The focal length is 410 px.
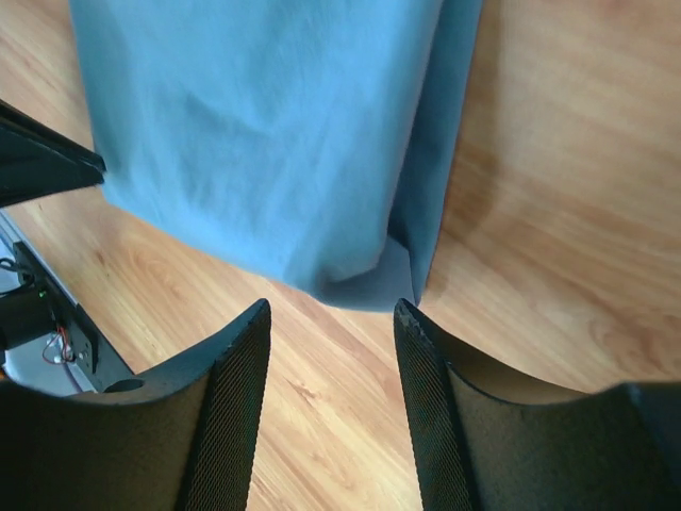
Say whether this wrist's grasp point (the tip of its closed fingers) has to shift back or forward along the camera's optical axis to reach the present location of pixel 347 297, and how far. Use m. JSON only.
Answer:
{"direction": "forward", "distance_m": 0.029}

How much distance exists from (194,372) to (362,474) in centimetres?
20.9

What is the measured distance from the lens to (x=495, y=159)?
0.146 metres

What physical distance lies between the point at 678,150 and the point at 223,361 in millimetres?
134

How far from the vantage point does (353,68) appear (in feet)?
0.487

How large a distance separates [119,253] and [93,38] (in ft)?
0.587

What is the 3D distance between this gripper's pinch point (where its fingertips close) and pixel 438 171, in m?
0.066

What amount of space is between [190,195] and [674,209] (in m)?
0.215

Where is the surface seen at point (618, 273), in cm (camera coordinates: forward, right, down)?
(13.4, 9.3, 0.6)

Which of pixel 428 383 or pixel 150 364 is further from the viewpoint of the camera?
pixel 150 364

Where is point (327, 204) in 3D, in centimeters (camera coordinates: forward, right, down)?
(16.8, -0.3, -2.0)

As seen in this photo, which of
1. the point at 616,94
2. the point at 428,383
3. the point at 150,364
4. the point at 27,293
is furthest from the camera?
the point at 27,293

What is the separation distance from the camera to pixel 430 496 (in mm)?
94

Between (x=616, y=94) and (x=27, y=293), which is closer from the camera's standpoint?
(x=616, y=94)

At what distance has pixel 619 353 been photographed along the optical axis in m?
0.141

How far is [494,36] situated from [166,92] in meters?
0.177

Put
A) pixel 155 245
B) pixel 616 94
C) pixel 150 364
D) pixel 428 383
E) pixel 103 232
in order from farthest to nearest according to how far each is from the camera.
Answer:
pixel 150 364, pixel 103 232, pixel 155 245, pixel 616 94, pixel 428 383

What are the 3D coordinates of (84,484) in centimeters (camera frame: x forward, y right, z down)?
(4.4, -2.7, 2.5)

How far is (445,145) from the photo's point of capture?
15.2 cm

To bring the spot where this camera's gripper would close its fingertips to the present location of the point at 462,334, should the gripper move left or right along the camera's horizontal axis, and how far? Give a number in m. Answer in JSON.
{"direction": "right", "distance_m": 0.056}

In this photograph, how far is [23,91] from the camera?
380 mm

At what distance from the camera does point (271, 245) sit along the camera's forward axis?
19.8 cm

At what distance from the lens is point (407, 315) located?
12.6 centimetres

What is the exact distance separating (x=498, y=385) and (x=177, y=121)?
219mm

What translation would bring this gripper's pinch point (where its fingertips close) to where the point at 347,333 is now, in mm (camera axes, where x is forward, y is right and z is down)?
(71, 7, 22)

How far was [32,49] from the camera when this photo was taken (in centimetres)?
34.2
